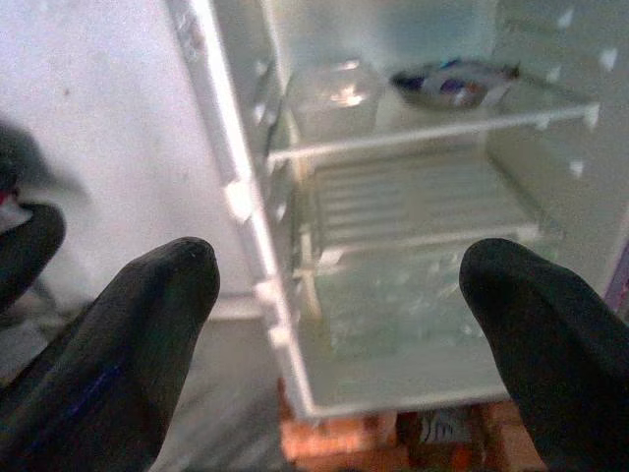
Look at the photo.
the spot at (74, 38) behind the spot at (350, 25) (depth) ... 10.1 cm
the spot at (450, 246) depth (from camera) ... 52.9 cm
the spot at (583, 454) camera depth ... 6.4 cm
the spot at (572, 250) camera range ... 50.3 cm
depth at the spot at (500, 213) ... 53.9 cm
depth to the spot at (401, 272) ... 56.6 cm
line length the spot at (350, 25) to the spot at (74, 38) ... 47.6 cm
